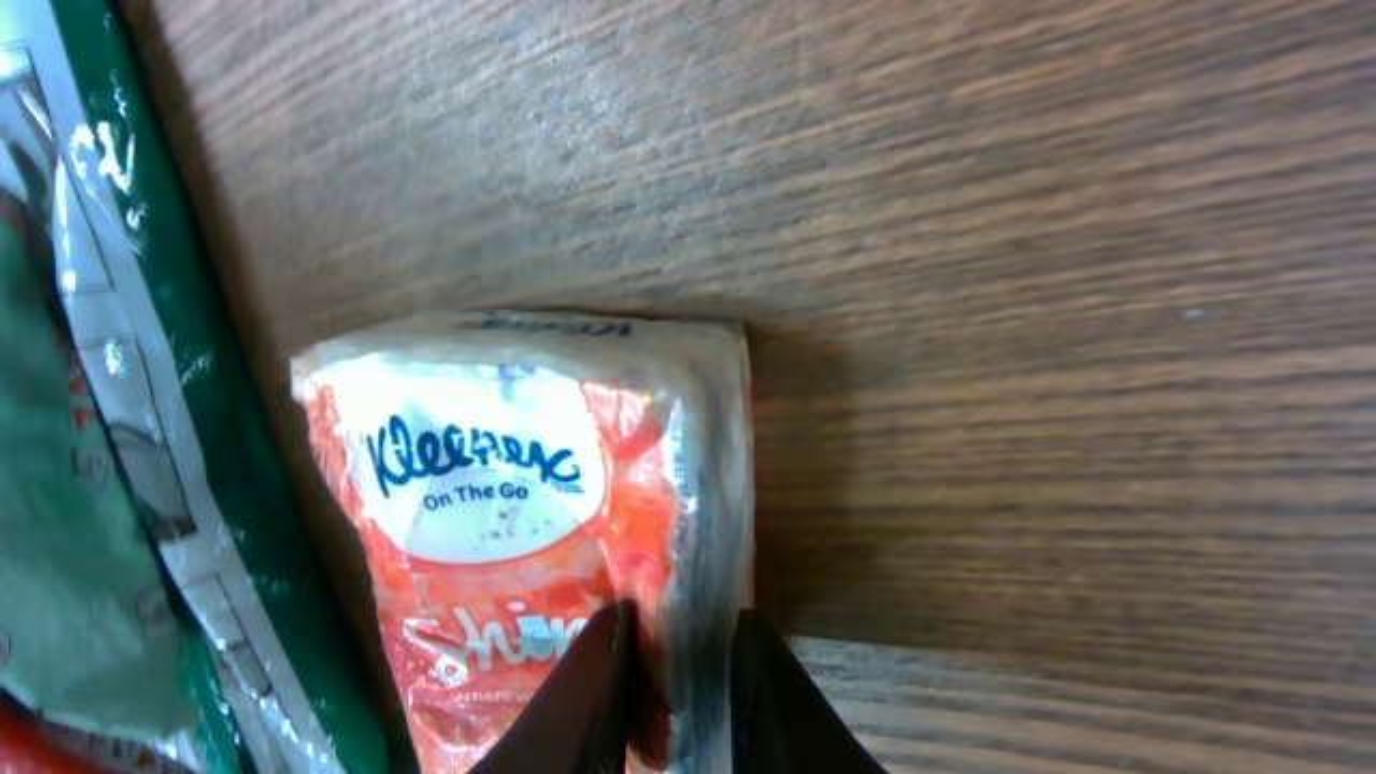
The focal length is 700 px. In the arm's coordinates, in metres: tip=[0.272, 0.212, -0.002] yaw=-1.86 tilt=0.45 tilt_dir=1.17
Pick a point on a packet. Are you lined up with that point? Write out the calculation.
Packet: pixel (532, 437)
Spot straight below the gripper: (679, 641)
Offset right in the picture ≈ -0.015 m
Offset up in the picture ≈ 0.032 m
Picture right, in the arm's axes = (cos(yaw), sin(yaw)) = (cos(-1.86), sin(-1.86)) = (-0.285, -0.958)
Picture up, in the arm's axes = (-sin(yaw), cos(yaw)) = (0.958, -0.285)
Move = offset right × picture right + offset up × picture up = -0.015 × (-0.285, -0.958) + 0.032 × (0.958, -0.285) = (0.035, 0.005) m
Goal = tip + move = (0.272, 0.212) + (0.035, 0.005) = (0.307, 0.217) m
Length of the move = √(0.035² + 0.005²) = 0.035 m
Lined up (within 0.02 m)? 0.035 ≥ 0.02, so no
